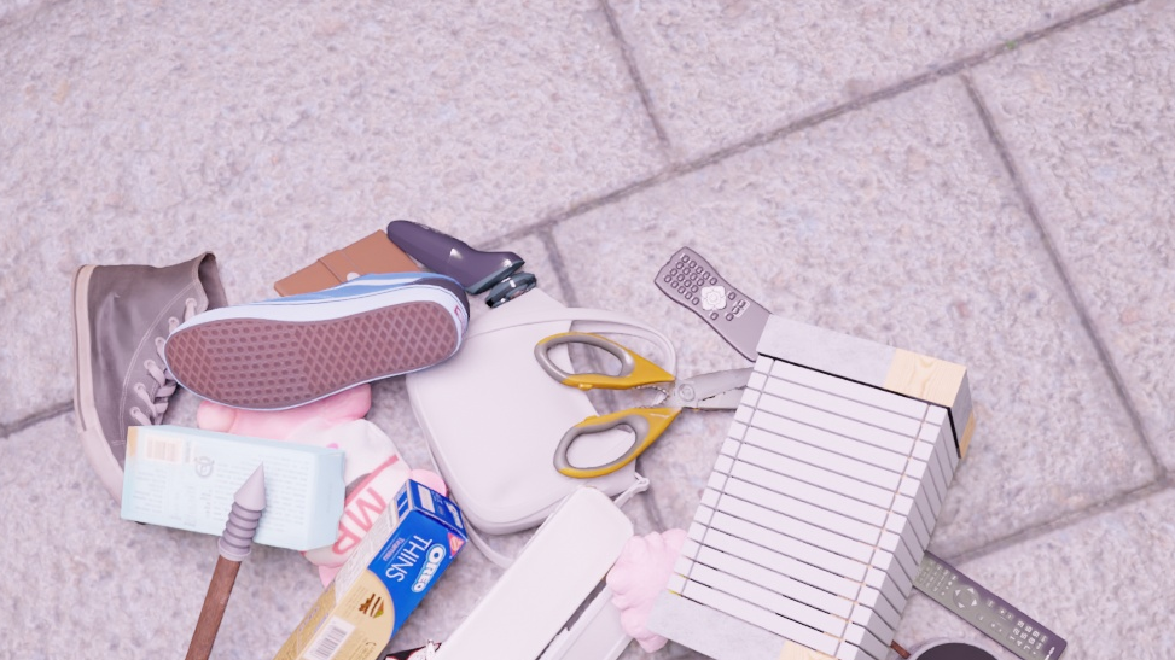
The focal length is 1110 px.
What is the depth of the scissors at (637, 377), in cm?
90.1
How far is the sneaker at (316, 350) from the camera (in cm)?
88.5
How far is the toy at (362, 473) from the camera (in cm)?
92.2
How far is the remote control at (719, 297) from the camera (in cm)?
95.2
